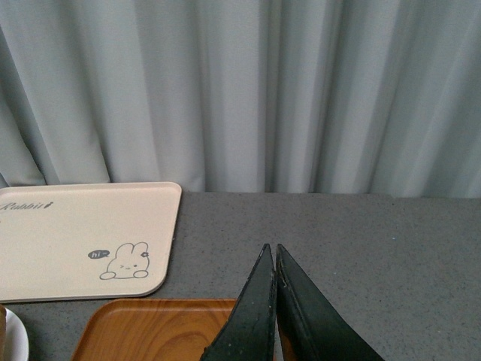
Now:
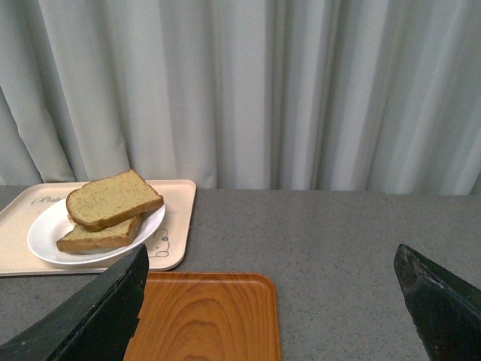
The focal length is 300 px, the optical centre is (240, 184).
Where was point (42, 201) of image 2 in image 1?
[5, 208]
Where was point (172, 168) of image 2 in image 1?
[154, 168]
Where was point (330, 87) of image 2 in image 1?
[333, 78]
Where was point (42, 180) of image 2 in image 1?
[7, 184]
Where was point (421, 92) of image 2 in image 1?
[436, 85]
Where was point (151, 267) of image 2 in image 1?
[127, 292]
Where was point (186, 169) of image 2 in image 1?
[170, 170]
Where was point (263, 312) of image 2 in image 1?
hidden
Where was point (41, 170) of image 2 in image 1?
[5, 173]
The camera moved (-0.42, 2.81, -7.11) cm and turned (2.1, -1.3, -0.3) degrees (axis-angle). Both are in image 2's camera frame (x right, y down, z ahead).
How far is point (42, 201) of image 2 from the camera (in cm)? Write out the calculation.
Same point in image 1: (5, 208)
Lens distortion: small
Without the rotation = (5, 208) rotated by (-2.1, 1.3, 0.3) degrees = (15, 217)
Shift in x = 15 - 42 = -27 px
Pixels from centre = 15 - 240 = -225 px
Depth = (focal length × move right - pixels from centre × move ahead) / shift = (300 × (-0.42) - (-225) × (-7.11)) / (-27) = (-126 - 1599.75) / (-27) = -1725.75 / (-27) = 63.9 cm
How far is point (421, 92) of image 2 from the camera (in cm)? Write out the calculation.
Same point in image 1: (436, 85)
Lens distortion: small
Without the rotation = (436, 85) rotated by (-2.1, 1.3, 0.3) degrees = (444, 97)
Shift in x = 444 - 421 = 23 px
Pixels from centre = 444 - 240 = 204 px
Depth = (focal length × move right - pixels from centre × move ahead) / shift = (300 × (-0.42) - 204 × (-7.11)) / 23 = (-126 - (-1450.44)) / 23 = 1324.44 / 23 = 57.6 cm
